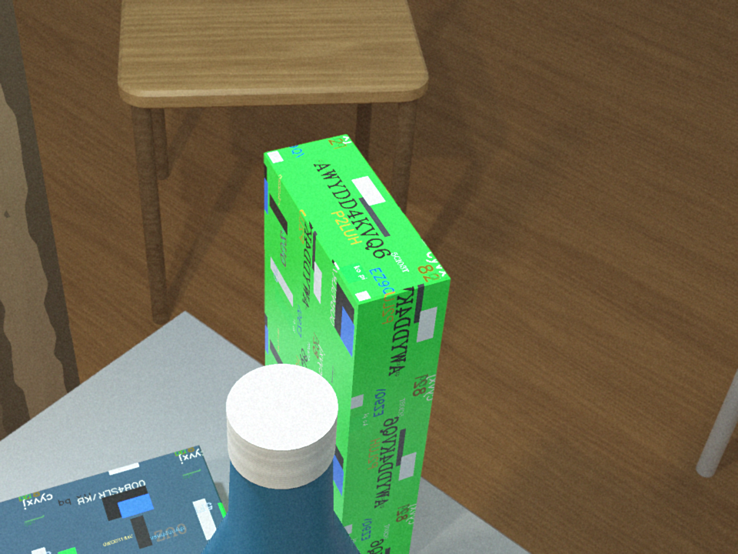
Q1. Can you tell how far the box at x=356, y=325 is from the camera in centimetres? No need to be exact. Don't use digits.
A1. Forty centimetres.

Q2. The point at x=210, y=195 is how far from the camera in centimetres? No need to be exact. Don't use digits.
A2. Two hundred eleven centimetres.

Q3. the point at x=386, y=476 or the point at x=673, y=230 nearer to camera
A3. The point at x=386, y=476.

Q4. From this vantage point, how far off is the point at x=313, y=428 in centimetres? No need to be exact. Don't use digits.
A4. Thirty centimetres.

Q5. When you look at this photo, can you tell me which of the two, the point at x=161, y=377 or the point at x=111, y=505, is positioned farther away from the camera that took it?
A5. The point at x=161, y=377.

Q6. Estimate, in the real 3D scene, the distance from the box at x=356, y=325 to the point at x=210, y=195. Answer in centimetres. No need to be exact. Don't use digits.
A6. One hundred seventy-three centimetres.

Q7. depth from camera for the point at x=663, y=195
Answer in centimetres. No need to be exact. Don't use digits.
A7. Two hundred nineteen centimetres.

